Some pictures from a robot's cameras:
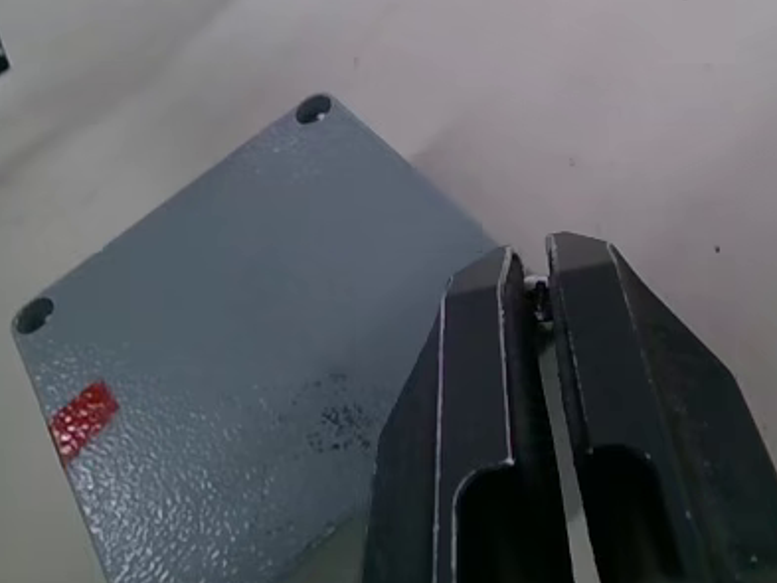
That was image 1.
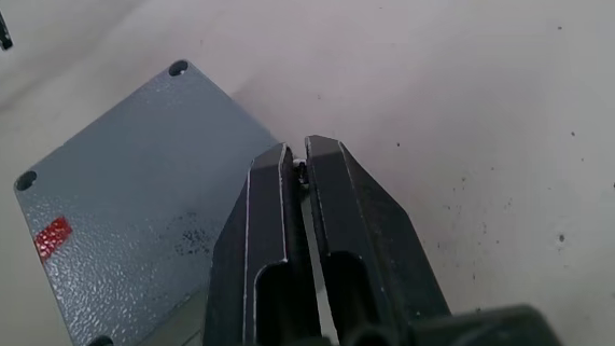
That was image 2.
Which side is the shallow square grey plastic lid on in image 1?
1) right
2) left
2

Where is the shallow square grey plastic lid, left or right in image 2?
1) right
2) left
2

